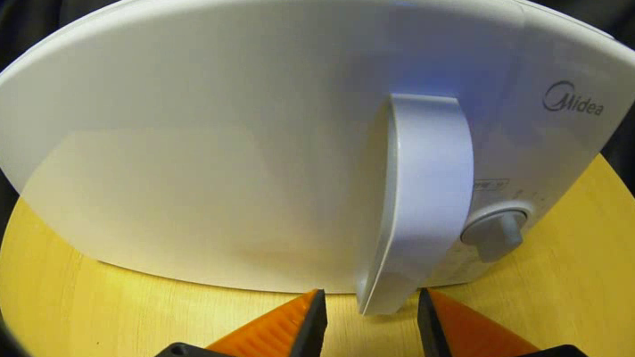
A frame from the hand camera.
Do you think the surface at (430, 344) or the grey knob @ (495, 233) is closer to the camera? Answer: Should be the surface at (430, 344).
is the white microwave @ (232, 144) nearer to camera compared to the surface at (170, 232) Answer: Yep
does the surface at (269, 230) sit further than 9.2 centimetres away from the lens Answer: Yep
